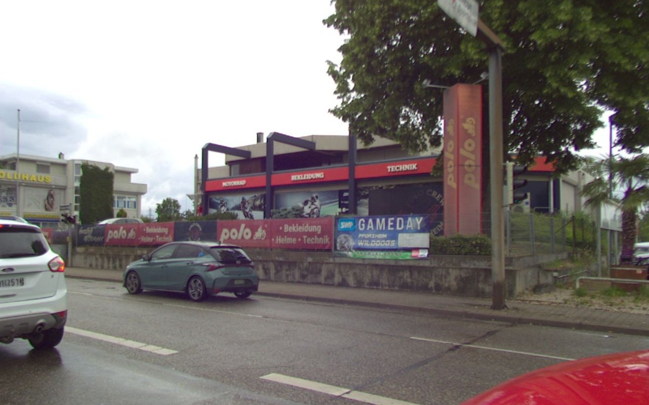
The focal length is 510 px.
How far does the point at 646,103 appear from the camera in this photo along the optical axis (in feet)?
51.2

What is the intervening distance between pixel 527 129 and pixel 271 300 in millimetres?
13416

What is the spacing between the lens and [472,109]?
14669mm

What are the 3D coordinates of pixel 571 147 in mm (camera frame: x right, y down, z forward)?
(8994, -1954, 19873)

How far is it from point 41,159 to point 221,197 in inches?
1544

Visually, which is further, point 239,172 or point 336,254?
point 239,172

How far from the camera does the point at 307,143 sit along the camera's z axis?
138ft

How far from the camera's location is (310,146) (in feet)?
139

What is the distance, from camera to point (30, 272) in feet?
17.5

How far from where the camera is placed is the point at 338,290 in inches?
555

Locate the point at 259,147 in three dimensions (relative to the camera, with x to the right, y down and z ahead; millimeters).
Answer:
(-6007, -4887, 46348)

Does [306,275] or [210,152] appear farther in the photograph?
[210,152]

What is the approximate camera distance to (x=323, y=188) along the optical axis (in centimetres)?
3574

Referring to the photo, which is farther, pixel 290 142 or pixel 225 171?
pixel 225 171

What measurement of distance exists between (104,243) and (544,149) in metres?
19.0

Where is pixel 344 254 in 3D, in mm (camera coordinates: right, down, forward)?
(570, 1493, 15035)

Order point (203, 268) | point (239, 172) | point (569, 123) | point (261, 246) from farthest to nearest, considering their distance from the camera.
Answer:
point (239, 172)
point (569, 123)
point (261, 246)
point (203, 268)

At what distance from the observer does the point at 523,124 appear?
21.4 metres

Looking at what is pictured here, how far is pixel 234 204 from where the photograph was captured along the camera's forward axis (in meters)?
40.6

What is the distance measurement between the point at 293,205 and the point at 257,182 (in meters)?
3.55

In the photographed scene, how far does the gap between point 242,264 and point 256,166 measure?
36.1 metres

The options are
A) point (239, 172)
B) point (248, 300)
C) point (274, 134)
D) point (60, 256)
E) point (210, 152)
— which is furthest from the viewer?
point (239, 172)

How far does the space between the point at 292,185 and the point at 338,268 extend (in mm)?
22161
